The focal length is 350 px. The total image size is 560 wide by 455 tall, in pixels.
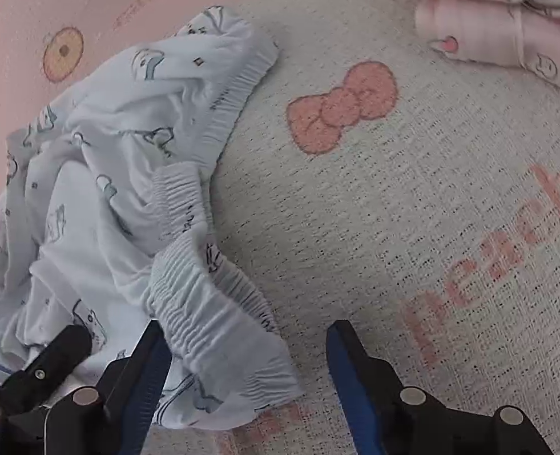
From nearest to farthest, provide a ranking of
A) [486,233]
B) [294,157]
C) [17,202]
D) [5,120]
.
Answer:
[486,233]
[294,157]
[17,202]
[5,120]

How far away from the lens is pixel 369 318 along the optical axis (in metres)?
0.112

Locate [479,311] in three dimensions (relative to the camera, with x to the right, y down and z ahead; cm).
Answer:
(6.1, 2.5, 9.4)

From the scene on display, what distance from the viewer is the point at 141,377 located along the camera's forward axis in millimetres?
81

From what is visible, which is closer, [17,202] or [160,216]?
[160,216]

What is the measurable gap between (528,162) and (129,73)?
18.2 centimetres

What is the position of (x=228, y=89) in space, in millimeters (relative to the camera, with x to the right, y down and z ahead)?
(-24, -67, 162)

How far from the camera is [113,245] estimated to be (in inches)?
5.82

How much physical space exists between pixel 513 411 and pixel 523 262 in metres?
0.046

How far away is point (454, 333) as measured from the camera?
0.097 meters

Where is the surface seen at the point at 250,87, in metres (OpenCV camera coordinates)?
(-0.014, -0.069, 0.165)

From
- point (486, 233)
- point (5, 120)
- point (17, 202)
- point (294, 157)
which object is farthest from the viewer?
point (5, 120)

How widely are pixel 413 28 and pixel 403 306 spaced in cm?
11.4

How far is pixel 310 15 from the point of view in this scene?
0.163 metres

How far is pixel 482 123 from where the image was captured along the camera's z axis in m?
0.107

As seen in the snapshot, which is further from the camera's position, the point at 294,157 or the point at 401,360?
the point at 294,157

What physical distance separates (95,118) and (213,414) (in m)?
0.159

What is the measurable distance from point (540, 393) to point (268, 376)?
0.088m

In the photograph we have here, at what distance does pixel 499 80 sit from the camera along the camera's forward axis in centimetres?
10.6

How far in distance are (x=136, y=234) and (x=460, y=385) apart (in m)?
0.143

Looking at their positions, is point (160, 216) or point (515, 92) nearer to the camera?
point (515, 92)

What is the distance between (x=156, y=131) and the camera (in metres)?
0.163

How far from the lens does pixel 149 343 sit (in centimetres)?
9.5
